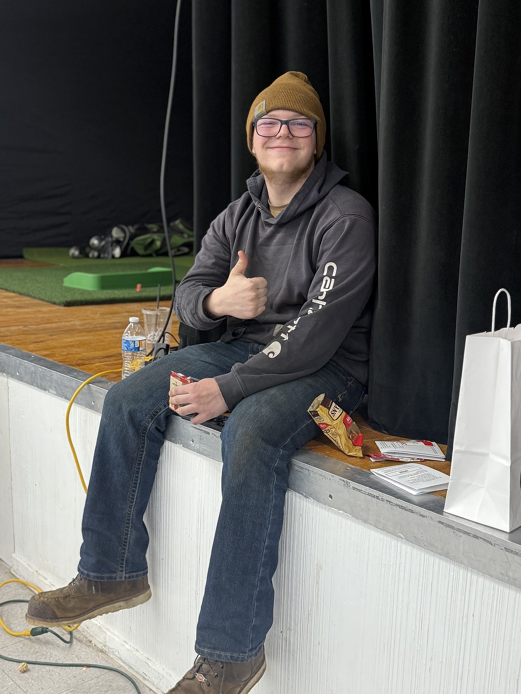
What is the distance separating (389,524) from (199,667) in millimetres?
423

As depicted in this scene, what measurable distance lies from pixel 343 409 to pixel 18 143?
6059 millimetres

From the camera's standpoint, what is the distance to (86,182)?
712 cm

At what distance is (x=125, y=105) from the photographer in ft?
23.9

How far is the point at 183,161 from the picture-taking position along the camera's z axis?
7938 millimetres

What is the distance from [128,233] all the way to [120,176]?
1302 mm

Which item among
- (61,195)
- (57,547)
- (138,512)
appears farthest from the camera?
(61,195)

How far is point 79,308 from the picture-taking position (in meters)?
3.47

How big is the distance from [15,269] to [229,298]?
4292 mm

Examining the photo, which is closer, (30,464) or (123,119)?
(30,464)

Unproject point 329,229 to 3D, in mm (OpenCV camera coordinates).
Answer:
(149, -254, 1525)

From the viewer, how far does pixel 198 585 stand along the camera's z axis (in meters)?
1.52

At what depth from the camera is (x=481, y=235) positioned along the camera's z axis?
4.08 feet

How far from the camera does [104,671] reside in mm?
1687

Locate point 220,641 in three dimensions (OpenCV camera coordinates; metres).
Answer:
(-0.07, 0.51, 1.21)

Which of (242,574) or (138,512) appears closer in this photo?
(242,574)

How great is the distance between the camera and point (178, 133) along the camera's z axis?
7.92m

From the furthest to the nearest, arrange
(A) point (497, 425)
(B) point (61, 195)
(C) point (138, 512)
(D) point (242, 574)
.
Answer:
(B) point (61, 195) > (C) point (138, 512) > (D) point (242, 574) > (A) point (497, 425)

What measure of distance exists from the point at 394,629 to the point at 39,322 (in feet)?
7.15

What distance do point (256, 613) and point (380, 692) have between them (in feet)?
0.81

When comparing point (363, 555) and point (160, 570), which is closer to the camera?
point (363, 555)

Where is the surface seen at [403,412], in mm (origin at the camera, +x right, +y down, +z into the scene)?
(305, 140, 1513)

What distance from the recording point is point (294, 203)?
1595mm
